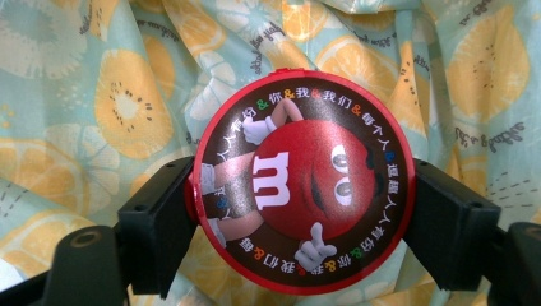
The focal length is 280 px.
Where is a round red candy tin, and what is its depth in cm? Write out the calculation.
Location: (305, 172)
Opposite edges: (225, 103), (383, 262)
Apparent size = sqrt((383 - 225)^2 + (262 - 103)^2) = 224 px
Actual size: about 6.6 cm
Depth = focal length * actual size / apparent size = 280 * 6.6 / 224 = 8.2 cm
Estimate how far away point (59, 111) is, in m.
0.12
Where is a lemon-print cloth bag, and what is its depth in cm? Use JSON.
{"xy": [123, 70], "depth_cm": 11.1}
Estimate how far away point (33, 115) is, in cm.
11.8
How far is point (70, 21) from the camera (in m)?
0.12
